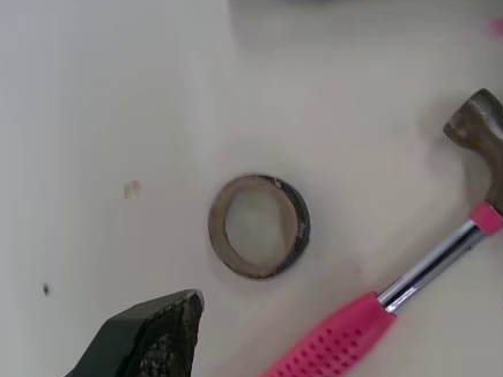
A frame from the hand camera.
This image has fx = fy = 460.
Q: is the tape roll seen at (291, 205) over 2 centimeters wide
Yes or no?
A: Yes
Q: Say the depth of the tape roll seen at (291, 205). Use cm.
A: Approx. 17.7 centimeters
